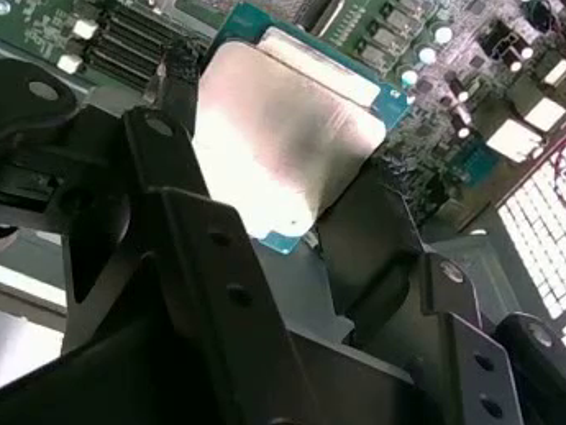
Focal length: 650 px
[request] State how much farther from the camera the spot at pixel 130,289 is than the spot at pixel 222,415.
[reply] 2.5 cm
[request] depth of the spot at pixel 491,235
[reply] 34.0 cm
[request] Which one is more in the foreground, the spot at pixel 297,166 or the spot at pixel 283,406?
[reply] the spot at pixel 283,406
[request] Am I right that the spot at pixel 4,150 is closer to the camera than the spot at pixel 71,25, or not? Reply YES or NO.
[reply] YES
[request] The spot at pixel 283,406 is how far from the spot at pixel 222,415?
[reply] 0.7 cm
